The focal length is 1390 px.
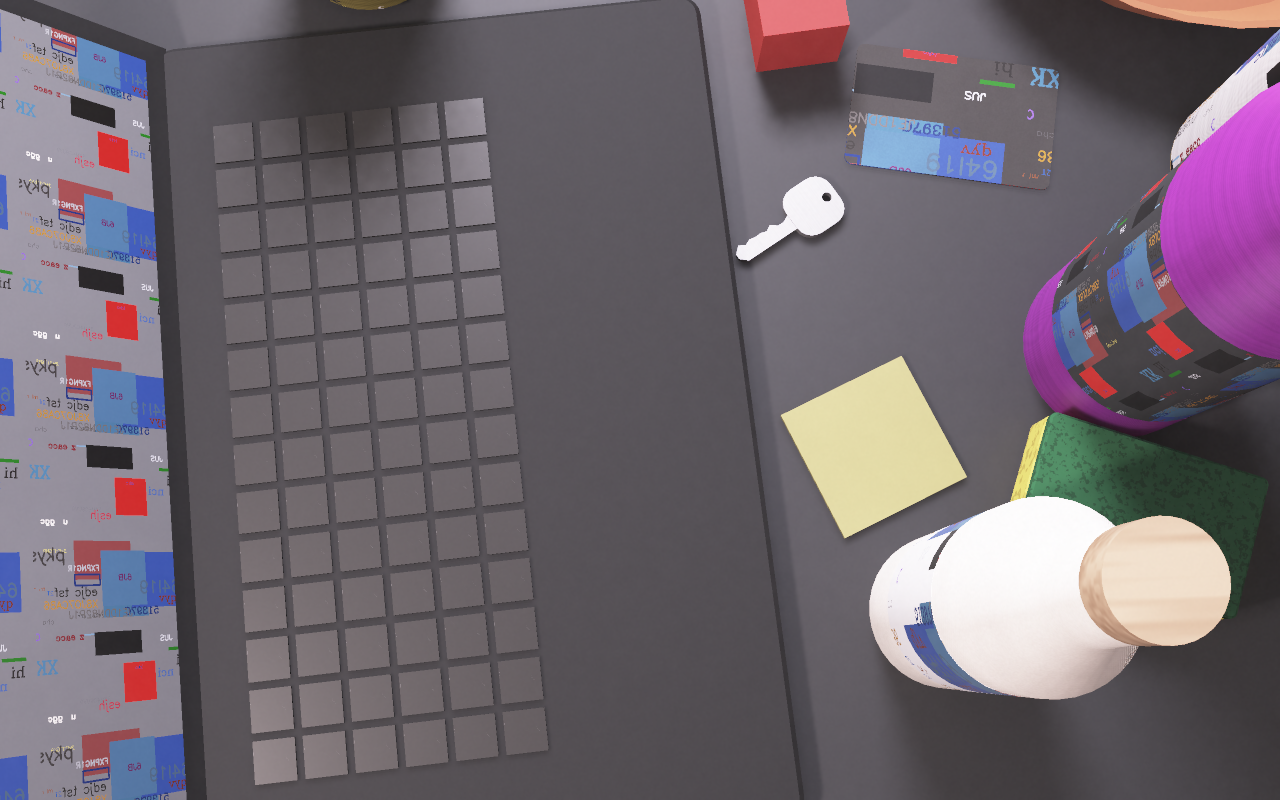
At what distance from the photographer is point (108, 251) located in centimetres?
53.4

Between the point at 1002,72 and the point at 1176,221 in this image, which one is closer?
the point at 1176,221

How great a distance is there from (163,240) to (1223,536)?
0.429 metres

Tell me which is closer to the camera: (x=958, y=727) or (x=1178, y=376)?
(x=1178, y=376)

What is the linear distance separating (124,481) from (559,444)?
164mm

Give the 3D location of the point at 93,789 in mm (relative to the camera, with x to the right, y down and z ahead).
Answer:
(-190, 135, 484)

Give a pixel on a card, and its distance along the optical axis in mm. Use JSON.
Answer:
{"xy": [952, 116], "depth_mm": 586}

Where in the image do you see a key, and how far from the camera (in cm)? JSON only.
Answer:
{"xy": [799, 216], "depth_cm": 57.5}

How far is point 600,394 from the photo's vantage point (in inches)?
21.75

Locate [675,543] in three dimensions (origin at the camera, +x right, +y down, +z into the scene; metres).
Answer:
(0.014, 0.056, 0.542)

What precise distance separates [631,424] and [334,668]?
148 mm

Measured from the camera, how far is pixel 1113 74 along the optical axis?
0.591 m

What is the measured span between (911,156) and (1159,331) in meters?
0.169

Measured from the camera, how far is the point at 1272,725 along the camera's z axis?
0.543m

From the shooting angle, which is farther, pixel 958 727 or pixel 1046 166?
pixel 1046 166

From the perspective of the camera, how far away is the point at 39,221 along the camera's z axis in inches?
20.08

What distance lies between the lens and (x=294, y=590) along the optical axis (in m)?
0.537

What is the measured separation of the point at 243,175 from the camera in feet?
1.860

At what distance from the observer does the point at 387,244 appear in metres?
0.562
